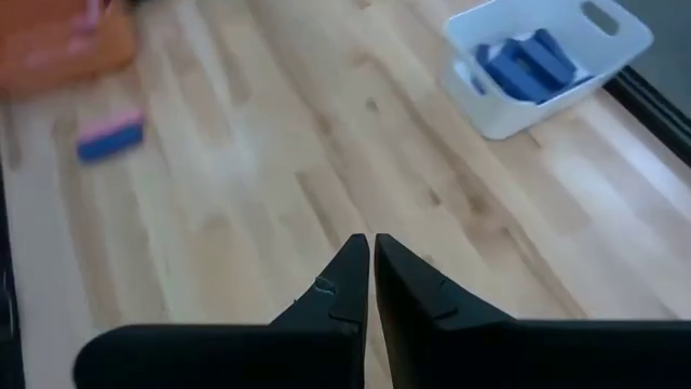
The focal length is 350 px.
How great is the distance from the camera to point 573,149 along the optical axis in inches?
16.26

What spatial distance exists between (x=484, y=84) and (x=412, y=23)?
0.200 metres

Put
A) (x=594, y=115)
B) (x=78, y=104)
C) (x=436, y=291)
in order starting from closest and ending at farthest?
(x=436, y=291)
(x=594, y=115)
(x=78, y=104)

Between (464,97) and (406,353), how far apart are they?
395 millimetres

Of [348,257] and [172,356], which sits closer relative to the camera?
[172,356]

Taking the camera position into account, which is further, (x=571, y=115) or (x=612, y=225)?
(x=571, y=115)

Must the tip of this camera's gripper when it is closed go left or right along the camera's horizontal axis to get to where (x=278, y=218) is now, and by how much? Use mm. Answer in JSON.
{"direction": "left", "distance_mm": 83}

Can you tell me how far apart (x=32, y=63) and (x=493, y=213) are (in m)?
0.588

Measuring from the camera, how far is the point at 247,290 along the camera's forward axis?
14.19 inches

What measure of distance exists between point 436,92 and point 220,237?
0.320 meters

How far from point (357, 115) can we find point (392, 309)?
0.382 metres

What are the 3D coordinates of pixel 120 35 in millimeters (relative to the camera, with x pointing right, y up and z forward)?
(-295, 207, 459)

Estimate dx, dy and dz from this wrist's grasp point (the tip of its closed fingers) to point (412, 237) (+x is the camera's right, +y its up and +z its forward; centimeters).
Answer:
(6.4, -3.0, 26.8)

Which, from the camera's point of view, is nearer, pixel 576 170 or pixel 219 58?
pixel 576 170

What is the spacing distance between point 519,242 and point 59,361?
1.565 ft

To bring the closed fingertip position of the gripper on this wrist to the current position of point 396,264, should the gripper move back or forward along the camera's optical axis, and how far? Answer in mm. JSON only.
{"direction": "back", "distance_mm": 26}

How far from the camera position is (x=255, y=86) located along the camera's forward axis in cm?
47.0

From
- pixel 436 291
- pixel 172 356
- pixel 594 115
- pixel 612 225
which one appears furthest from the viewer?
pixel 594 115

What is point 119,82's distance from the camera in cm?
48.3

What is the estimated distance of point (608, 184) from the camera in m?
0.393

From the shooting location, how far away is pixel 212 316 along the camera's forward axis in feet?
1.152

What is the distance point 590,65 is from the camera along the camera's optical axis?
0.440m

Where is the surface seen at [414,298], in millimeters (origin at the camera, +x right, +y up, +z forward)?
(14, -21, 68)

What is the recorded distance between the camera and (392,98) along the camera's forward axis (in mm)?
454

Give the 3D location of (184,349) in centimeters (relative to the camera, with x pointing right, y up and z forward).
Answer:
(-1.6, -1.6, 3.5)

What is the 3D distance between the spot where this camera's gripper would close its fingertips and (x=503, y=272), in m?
0.299

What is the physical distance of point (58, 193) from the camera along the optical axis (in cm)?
41.4
